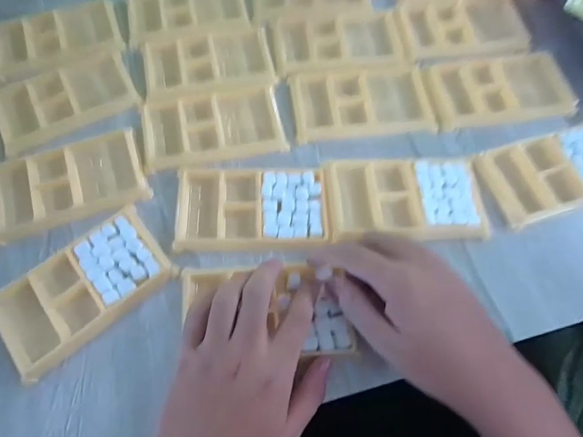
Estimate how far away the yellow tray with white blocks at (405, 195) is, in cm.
31.1
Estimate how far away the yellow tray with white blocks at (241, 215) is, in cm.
31.3
